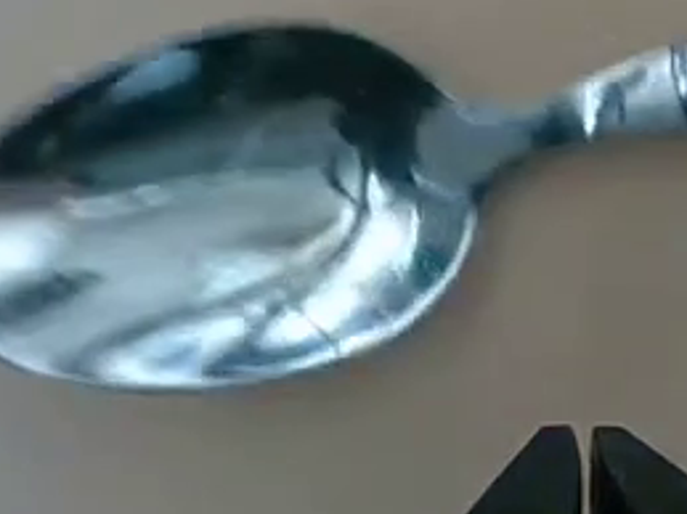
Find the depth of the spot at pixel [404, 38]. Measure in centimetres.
14.0 cm
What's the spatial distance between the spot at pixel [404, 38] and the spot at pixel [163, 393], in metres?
0.069 m
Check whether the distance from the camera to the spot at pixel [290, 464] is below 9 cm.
No
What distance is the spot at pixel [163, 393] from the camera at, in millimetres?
144 mm
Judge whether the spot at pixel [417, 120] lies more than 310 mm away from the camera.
No
